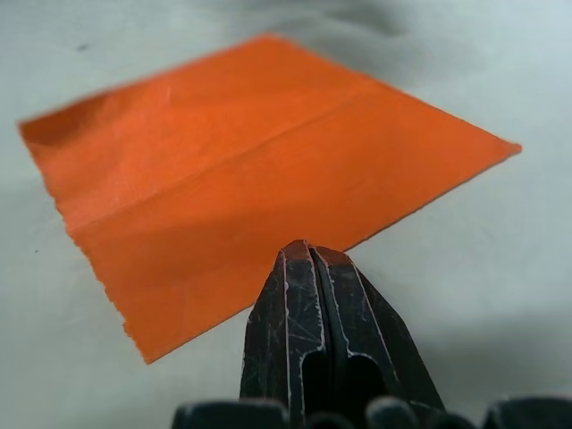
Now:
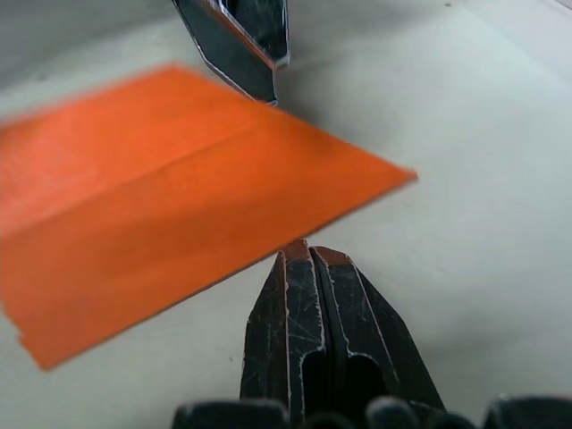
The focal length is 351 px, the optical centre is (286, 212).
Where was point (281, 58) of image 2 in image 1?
moved
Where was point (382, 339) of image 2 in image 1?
on the gripper
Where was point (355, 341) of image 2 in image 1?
on the gripper
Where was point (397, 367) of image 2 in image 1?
on the gripper
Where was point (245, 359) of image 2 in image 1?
on the gripper
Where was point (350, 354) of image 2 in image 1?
on the gripper
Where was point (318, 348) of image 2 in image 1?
on the gripper
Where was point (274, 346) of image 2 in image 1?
on the gripper
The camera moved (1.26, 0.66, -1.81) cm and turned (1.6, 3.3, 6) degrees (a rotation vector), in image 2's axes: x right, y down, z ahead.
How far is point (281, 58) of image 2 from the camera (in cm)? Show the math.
Match in image 1: it moved, so can't triangulate
Depth ~ 10.4 cm
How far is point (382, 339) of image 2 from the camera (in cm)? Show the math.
Match in image 1: it moves with the camera, so can't triangulate
Depth ~ 6.3 cm
